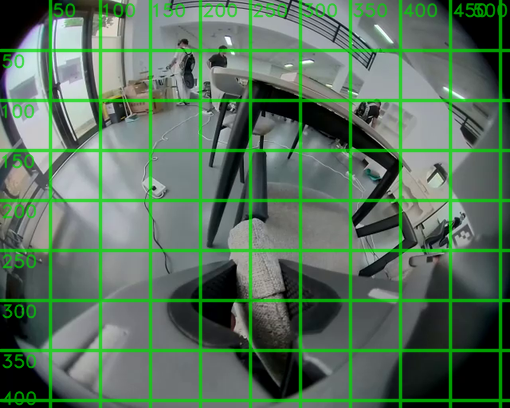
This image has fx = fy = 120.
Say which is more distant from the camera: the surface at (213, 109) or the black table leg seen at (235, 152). The surface at (213, 109)
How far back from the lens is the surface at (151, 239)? 0.57 metres
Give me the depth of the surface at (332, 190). 1.27 metres
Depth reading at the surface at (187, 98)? 2.21 metres
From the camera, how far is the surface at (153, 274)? 0.47 metres
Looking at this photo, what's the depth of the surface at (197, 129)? 1.46 metres
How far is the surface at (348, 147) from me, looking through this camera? 2.25 metres
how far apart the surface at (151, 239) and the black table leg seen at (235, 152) 0.72 metres
